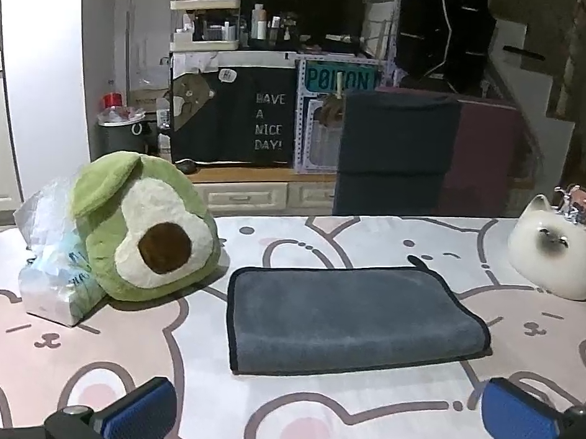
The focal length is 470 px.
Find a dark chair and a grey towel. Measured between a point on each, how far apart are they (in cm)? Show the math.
Dark chair: at (398, 157), depth ≈ 139.2 cm
Grey towel: at (351, 318), depth ≈ 54.7 cm
Difference across the image ≈ 45.5 cm
Depth difference = 139.2 - 54.7 = 84.5 cm
Straight-line distance = sqrt(difference across the image^2 + depth difference^2) = sqrt(45.5^2 + 84.5^2) = 96.0 cm
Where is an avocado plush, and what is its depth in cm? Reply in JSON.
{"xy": [148, 237], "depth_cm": 52.4}
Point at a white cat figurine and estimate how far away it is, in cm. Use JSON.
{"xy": [559, 253], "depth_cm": 62.4}
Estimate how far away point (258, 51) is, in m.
1.96
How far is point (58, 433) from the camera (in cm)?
8.0
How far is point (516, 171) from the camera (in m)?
2.43
